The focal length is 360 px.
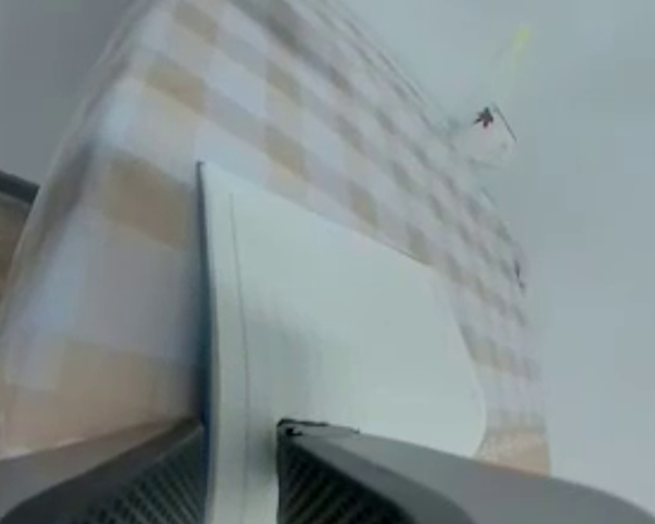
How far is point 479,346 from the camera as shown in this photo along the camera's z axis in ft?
1.14

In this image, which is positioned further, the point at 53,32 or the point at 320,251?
the point at 53,32

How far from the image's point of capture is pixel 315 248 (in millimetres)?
173

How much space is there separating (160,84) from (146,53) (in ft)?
0.07

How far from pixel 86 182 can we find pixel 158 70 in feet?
0.26

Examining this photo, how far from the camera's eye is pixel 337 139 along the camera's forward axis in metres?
0.26

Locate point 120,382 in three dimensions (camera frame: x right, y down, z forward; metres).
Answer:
(-0.060, 0.037, 0.092)

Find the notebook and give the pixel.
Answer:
(306, 334)

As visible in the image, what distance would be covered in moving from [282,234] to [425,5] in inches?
21.04

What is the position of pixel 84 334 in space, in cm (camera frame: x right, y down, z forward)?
(-6.9, 2.3, 8.8)

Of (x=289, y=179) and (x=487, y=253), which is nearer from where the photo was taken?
(x=289, y=179)

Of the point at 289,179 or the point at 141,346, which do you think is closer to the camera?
the point at 141,346

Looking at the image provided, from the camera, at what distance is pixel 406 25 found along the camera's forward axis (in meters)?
0.52

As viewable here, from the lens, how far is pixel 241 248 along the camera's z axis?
0.467 ft

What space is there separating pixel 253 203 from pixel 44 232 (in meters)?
0.09

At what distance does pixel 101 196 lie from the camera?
10.6 cm

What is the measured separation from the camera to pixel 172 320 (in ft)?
0.37

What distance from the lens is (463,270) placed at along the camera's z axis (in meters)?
0.38
